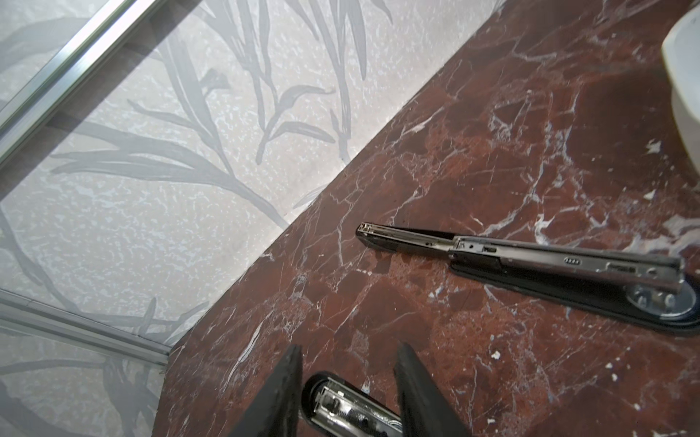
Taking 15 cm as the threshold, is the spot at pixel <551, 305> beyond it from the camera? Yep.
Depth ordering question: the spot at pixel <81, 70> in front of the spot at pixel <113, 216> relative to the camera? Yep.
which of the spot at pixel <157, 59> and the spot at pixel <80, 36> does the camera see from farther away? The spot at pixel <157, 59>.
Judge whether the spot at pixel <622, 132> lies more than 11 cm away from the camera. Yep.
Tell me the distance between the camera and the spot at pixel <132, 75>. About 38.6 cm.
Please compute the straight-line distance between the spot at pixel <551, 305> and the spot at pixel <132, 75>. About 60.2 cm.
